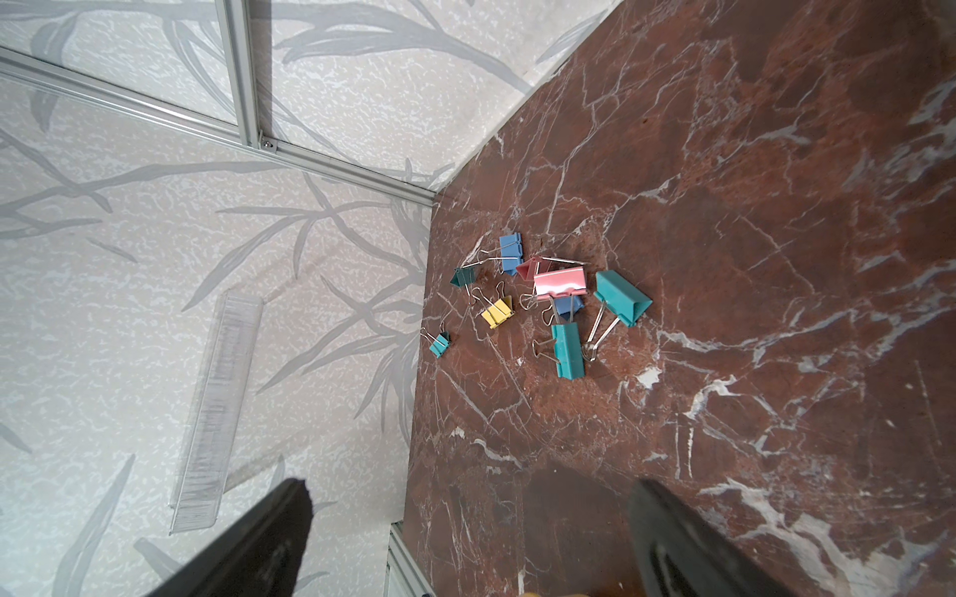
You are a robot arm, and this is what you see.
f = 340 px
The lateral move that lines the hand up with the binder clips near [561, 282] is 9.4 centimetres to the right.
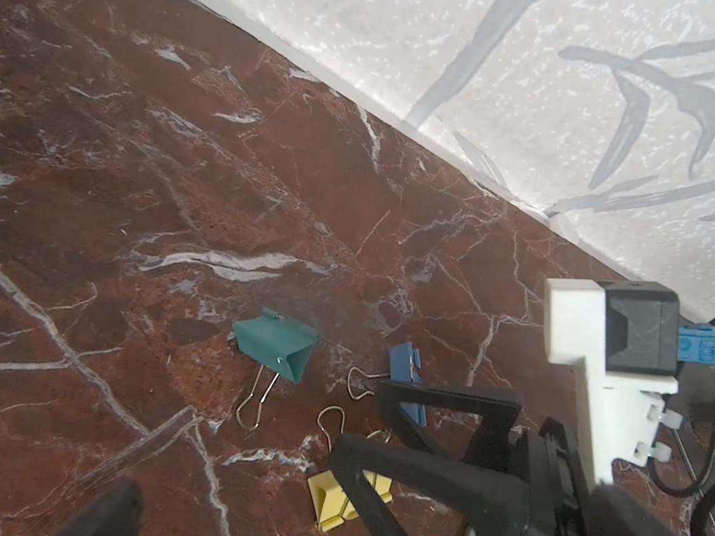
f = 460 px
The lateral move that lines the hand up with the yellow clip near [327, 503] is 1.9 centimetres to the left.
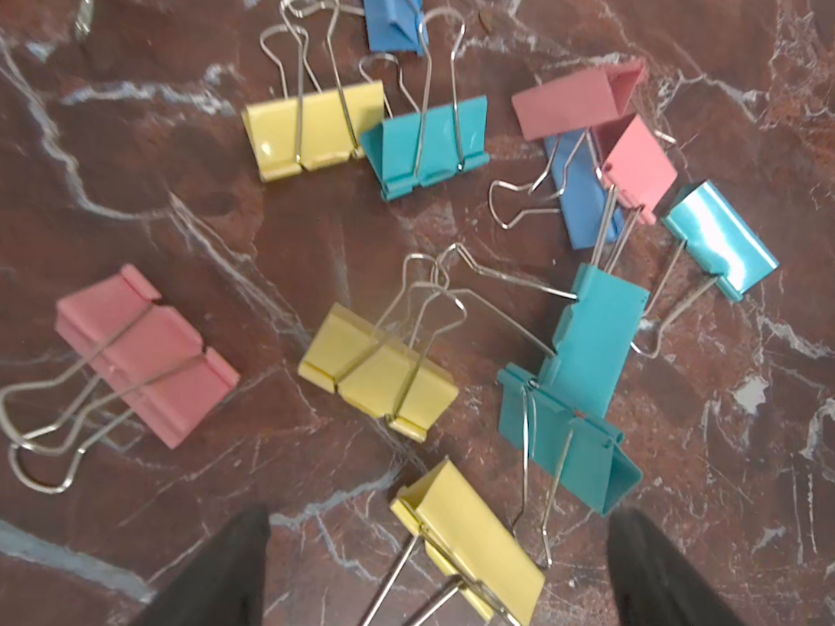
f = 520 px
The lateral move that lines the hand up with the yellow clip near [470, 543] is 1.1 centimetres to the right.
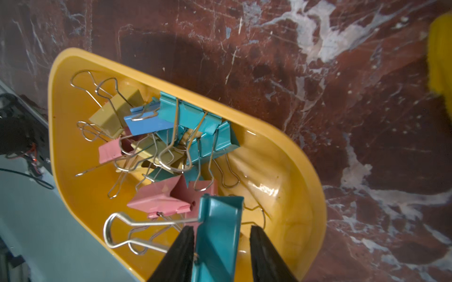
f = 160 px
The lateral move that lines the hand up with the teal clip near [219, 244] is 0.1 centimetres to the left.
